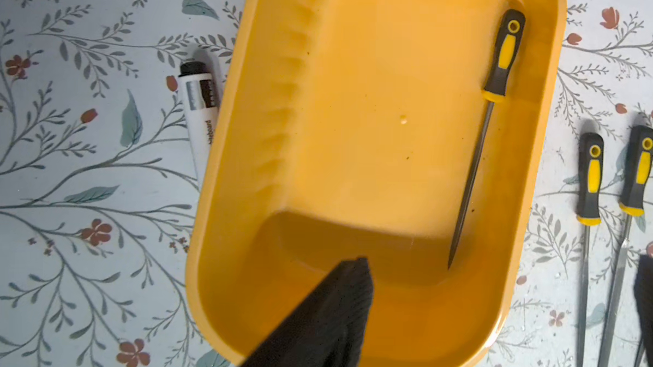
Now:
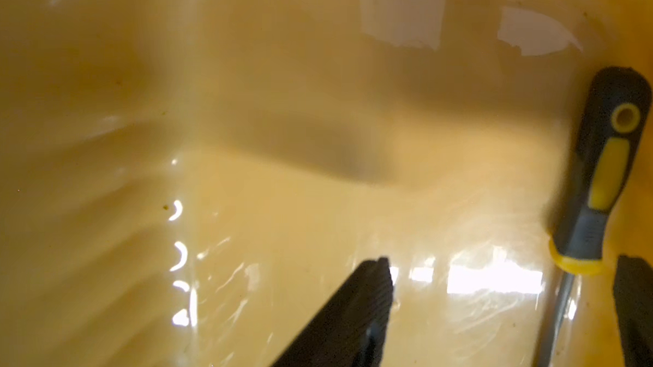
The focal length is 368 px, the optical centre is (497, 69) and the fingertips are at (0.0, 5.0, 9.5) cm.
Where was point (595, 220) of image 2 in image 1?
[502, 73]
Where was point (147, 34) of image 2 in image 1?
out of view
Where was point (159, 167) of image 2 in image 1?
[311, 32]
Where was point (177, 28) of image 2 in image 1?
out of view
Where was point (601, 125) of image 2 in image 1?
[504, 29]
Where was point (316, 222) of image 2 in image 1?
[372, 70]
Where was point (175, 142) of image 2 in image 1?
[318, 24]
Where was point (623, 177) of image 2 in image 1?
[513, 54]
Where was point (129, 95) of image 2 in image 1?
out of view
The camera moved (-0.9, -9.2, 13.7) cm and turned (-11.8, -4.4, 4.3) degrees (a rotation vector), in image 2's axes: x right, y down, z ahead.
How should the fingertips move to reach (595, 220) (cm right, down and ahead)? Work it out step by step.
Same point in image 1: (502, 73)
Lens distortion: small
Corrected for the turn = (502, 73) rotated by (11.8, 4.4, -4.3) degrees = (528, -5)
Shift in y = -5 - 220 = -225 px
Pixels from centre = -5 - 69 = -74 px
Depth = (focal length * move down - pixels from centre * move ahead) / shift = (368 * (-9.2) - (-74) * 13.7) / (-225) = (-3385.6 - (-1013.8)) / (-225) = -2371.8 / (-225) = 10.5 cm
Right of the camera ≈ 2.8 cm
Down from the camera ≈ 4.1 cm
From the fingertips = (right, down, depth) - fingertips = (2.8, 4.1, 10.5) - (0.0, 5.0, 9.5) = (2.8, -0.9, 1.0) cm
Between the fingers? maybe
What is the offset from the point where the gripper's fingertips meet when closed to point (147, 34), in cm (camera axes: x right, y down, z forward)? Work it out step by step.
Same point in image 1: out of view, so can't triangulate
Depth ≈ 9.2 cm
Right of the camera = (x - centre x) * depth / focal length = (147 - 497) * 9.2 / 368 = -8.7 cm
Down from the camera = (y - centre y) * depth / focal length = (34 - 69) * 9.2 / 368 = -0.9 cm
From the fingertips = (right, down, depth) - fingertips = (-8.7, -0.9, 9.2) - (0.0, 5.0, 9.5) = (-8.7, -5.9, -0.3) cm
Between the fingers? no
